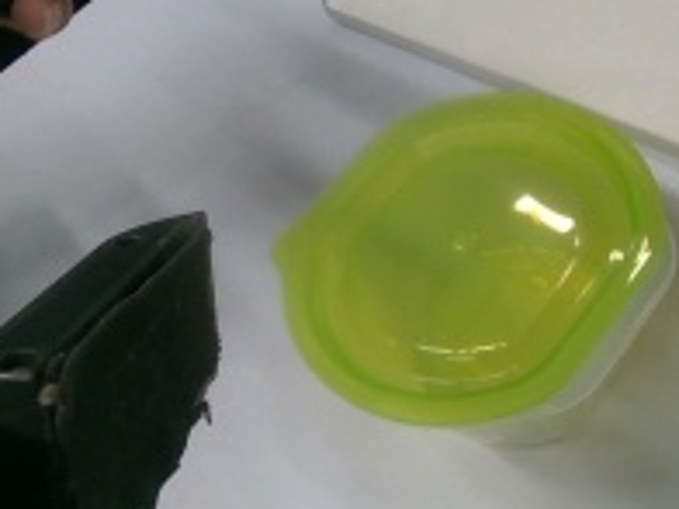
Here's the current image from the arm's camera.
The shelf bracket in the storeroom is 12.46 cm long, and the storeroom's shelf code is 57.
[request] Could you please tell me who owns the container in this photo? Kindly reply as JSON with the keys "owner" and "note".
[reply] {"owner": null, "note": "I'm sorry, but the photo can't show who owns it."}
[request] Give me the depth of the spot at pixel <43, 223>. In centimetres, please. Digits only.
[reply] 41.6
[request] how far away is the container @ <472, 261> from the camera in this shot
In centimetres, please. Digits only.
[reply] 21.2
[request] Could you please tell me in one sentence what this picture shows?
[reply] The picture shows a clear container with a translucent green lid on a white surface, with a dark gripper jaw reaching in from the left.
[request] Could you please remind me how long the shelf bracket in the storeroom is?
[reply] The shelf bracket is 12.46 cm long.
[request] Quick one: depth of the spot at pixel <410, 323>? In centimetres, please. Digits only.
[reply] 20.6
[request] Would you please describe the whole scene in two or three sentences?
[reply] A lidded container with a shiny, see-through green top sits on a pale surface. A dark, rough-edged gripper jaw comes in from the left, and a bit of what looks like a fingertip shows in the top left corner. At the top right there is part of a flat, off-white object with a grey edge.
